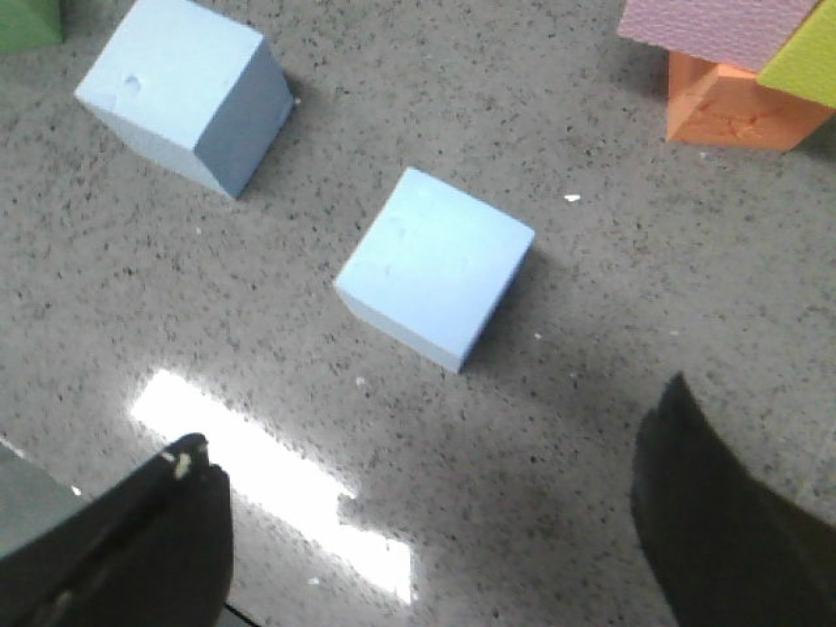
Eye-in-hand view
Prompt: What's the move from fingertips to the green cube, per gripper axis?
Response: left by 19.8 centimeters; up by 8.6 centimeters; forward by 25.4 centimeters

